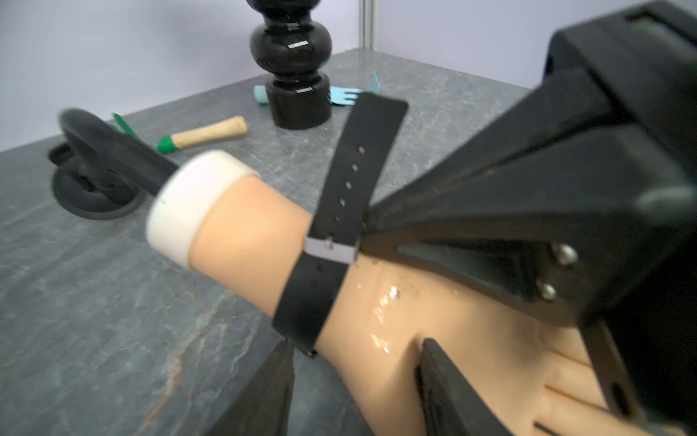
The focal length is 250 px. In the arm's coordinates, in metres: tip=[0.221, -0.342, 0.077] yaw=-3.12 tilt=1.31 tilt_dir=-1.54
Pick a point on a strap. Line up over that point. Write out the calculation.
Strap: at (376, 117)
Spot straight below the gripper: (351, 353)
Gap right in the image: about 0.011 m
Gap up in the image: about 0.048 m
Image right, in the arm's axes = (cos(yaw), sin(yaw)) = (cos(-3.12), sin(-3.12)) = (-1.000, -0.022)
Image up, in the arm's axes = (-sin(yaw), cos(yaw)) = (0.022, -1.000)
Move = gap right * image right + gap up * image up = 0.011 * (-1.000, -0.022) + 0.048 * (0.022, -1.000) = (-0.010, -0.048) m
Goal = tip + move = (0.221, -0.342) + (-0.010, -0.048) = (0.211, -0.390) m
Distance to move = sqrt((-0.010)^2 + (-0.048)^2) = 0.049 m
Already lined up (within 0.02 m)? 0.049 >= 0.02, so no
